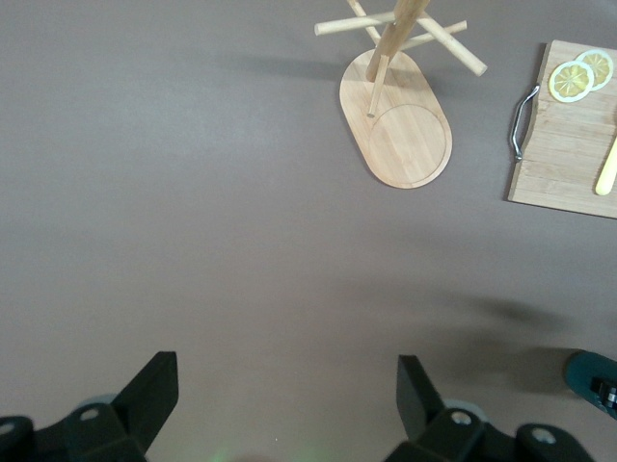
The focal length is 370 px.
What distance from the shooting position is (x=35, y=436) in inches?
3.97

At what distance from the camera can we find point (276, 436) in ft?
2.209

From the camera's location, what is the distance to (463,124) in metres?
0.578

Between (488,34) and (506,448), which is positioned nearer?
(506,448)

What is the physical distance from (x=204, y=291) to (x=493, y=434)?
576 millimetres

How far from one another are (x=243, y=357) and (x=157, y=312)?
0.167 metres

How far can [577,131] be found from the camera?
1.834 ft

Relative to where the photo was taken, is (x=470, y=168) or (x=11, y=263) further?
(x=11, y=263)

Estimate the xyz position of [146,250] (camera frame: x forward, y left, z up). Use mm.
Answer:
(622, 276, -26)

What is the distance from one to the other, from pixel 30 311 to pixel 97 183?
261 mm

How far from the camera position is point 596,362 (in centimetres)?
60.0

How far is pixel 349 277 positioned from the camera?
0.622 metres

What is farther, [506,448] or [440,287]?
[440,287]

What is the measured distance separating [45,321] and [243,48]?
57.1 centimetres

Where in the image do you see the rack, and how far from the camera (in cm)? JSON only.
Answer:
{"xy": [400, 134], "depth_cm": 57.2}

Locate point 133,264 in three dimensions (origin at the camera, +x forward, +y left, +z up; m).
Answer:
(0.626, 0.299, -0.049)

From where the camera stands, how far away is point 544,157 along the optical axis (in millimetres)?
566

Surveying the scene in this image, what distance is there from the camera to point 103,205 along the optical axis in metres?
0.610
